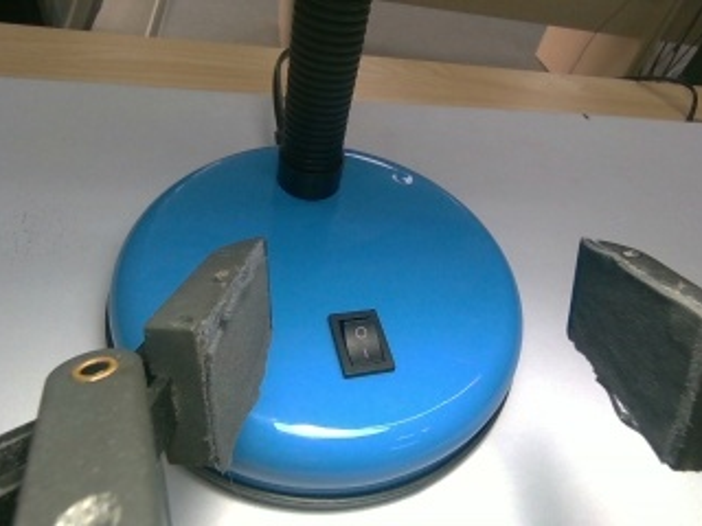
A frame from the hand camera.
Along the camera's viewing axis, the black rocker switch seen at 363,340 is 0.139 m out.
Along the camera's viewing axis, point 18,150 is 0.210 m out.
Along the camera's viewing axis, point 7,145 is 0.211 m out.
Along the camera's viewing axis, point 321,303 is 0.148 m out.
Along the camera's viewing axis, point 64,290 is 0.167 m out.
